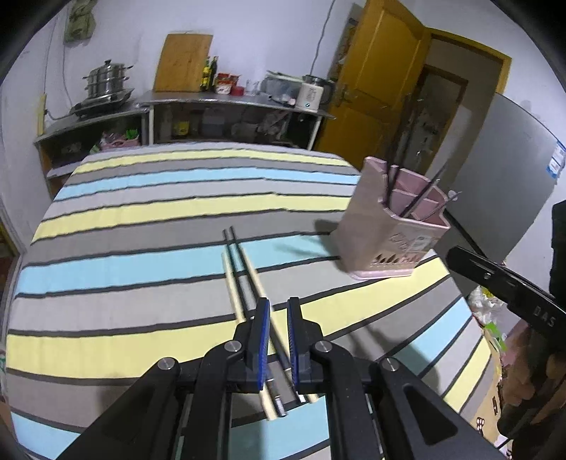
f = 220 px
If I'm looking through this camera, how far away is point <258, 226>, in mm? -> It's roughly 312 mm from the lens.
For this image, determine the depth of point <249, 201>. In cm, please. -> Depth: 34.9 cm.
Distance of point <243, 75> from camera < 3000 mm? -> Yes
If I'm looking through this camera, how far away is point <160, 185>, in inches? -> Roughly 12.9 in from the viewpoint.
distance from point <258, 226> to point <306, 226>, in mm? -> Best guess: 77 mm.
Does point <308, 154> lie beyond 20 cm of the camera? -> Yes
